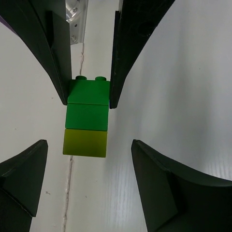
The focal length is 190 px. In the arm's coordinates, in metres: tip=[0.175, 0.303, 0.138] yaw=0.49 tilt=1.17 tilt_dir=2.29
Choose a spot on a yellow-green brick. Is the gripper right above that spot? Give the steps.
Yellow-green brick: at (85, 142)
Going straight down, the gripper lands at: (88, 145)
Gap right in the picture ≈ 0.003 m
Gap up in the picture ≈ 0.001 m
Picture right, in the arm's axes = (cos(yaw), sin(yaw)) = (cos(0.49), sin(0.49)) = (0.882, 0.471)
Picture up, in the arm's axes = (-sin(yaw), cos(yaw)) = (-0.471, 0.882)
Move = gap right × picture right + gap up × picture up = 0.003 × (0.882, 0.471) + 0.001 × (-0.471, 0.882) = (0.002, 0.002) m
New position = tip + move = (0.175, 0.303) + (0.002, 0.002) = (0.177, 0.305) m
Length of the move = √(0.002² + 0.002²) = 0.003 m
Lined up (within 0.02 m)? 0.003 < 0.02, so yes
